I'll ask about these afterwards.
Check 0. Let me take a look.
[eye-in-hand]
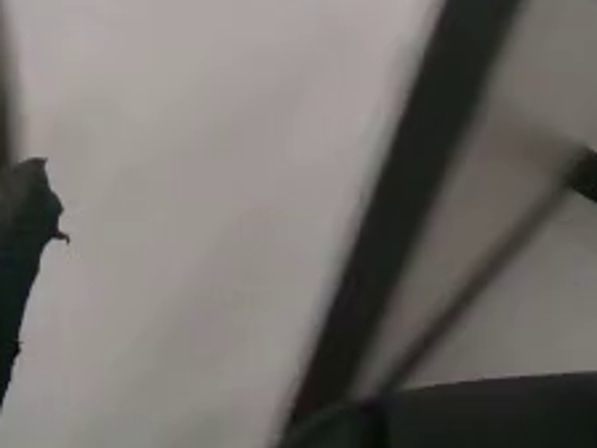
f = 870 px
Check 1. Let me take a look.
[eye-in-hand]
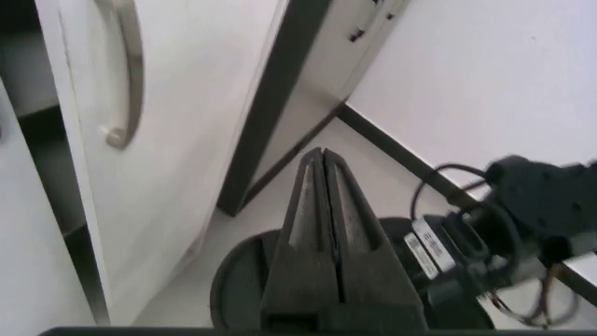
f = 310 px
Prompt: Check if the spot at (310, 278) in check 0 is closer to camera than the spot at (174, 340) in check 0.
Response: no

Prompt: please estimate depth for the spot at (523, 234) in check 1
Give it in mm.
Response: 198 mm

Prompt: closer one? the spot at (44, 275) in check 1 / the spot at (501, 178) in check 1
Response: the spot at (501, 178) in check 1

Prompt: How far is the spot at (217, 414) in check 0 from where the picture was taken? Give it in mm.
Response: 545 mm

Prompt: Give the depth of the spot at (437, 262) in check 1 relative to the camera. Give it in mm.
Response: 189 mm

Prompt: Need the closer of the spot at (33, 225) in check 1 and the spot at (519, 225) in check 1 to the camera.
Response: the spot at (519, 225) in check 1

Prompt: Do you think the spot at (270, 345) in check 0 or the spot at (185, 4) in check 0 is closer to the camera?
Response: the spot at (185, 4) in check 0

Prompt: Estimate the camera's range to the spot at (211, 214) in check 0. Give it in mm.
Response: 429 mm

